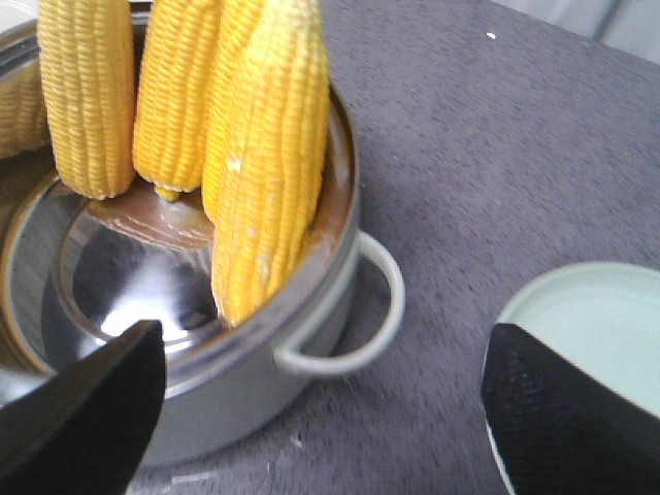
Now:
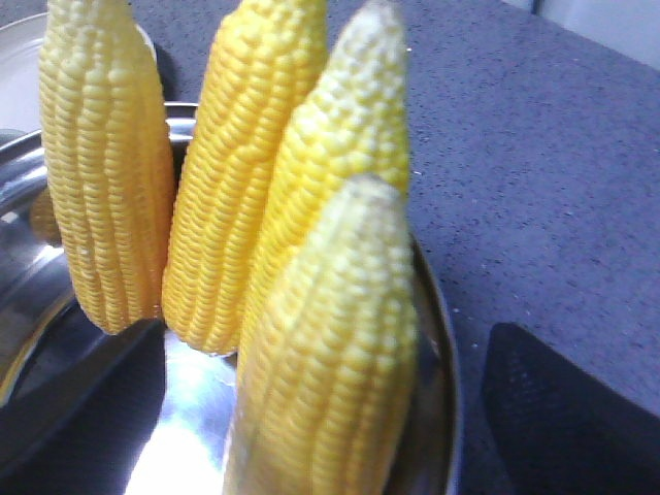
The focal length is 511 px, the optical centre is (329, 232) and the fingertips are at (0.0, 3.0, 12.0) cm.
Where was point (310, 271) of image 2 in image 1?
[269, 21]
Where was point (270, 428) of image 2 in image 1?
[255, 130]
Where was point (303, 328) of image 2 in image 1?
[269, 54]
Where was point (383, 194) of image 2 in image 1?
out of view
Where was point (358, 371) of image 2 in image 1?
[301, 72]
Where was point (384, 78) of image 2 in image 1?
out of view
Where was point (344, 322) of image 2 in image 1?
[292, 43]
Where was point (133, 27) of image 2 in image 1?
out of view
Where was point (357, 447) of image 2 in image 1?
[304, 128]
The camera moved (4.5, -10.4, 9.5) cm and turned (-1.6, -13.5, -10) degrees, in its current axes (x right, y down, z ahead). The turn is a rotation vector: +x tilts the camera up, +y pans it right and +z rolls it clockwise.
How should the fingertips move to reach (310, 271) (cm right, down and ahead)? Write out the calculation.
Same point in image 1: (269, 21)
Lens distortion: small
With the camera's turn undone = (269, 21) rotated by (1.6, 13.5, 10) degrees = (429, 5)
Parallax in y = 5 - 271 = -266 px
Pixels from centre = 5 - 232 = -227 px
Depth = (focal length · move down - pixels from centre · move ahead) / parallax = (511 · (-10.4) - (-227) · 9.5) / (-266) = (-5314.4 - (-2156.5)) / (-266) = -3157.9 / (-266) = 11.9 cm
Right of the camera = (x - centre x) · depth / focal length = (310 - 329) · 11.9 / 511 = -0.4 cm
Down from the camera = (y - centre y) · depth / focal length = (271 - 232) · 11.9 / 511 = 0.9 cm
Offset = (right, down, depth) - fingertips = (-0.4, 0.9, 11.9) - (0.0, 3.0, 12.0) = (-0.4, -2.1, -0.1) cm
Between the fingers? no
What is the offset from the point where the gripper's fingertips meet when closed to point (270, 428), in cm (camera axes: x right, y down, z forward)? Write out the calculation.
Same point in image 1: (255, 130)
Lens distortion: small
With the camera's turn undone = (255, 130) rotated by (1.6, 13.5, 10) degrees = (396, 114)
Parallax in y = 114 - 428 = -314 px
Pixels from centre = 114 - 232 = -118 px
Depth = (focal length · move down - pixels from centre · move ahead) / parallax = (511 · (-10.4) - (-118) · 9.5) / (-314) = (-5314.4 - (-1121)) / (-314) = -4193.4 / (-314) = 13.4 cm
Right of the camera = (x - centre x) · depth / focal length = (270 - 329) · 13.4 / 511 = -1.5 cm
Down from the camera = (y - centre y) · depth / focal length = (428 - 232) · 13.4 / 511 = 5.1 cm
Offset = (right, down, depth) - fingertips = (-1.5, 5.1, 13.4) - (0.0, 3.0, 12.0) = (-1.5, 2.1, 1.4) cm
Between the fingers? no
